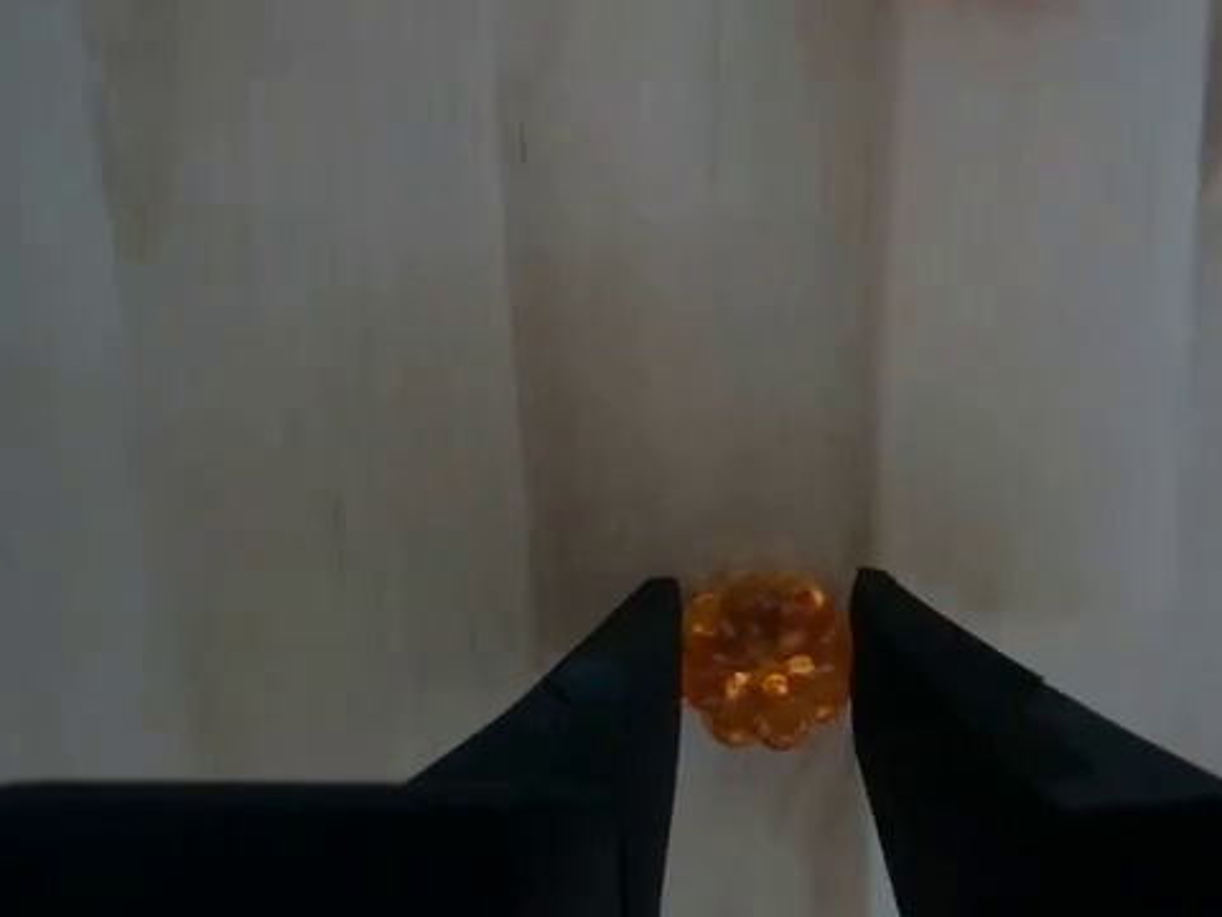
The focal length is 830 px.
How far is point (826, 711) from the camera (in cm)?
10.2
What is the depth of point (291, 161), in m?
0.093
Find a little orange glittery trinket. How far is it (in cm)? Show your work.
Position in the image: (762, 666)
Edges: (766, 571), (766, 747)
Apparent size = 747 − 571 = 176 px
Real size ≈ 2.1 cm
Distance = focal length × real size ÷ apparent size = 830 × 2.1 ÷ 176 = 9.9 cm
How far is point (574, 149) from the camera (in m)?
0.097
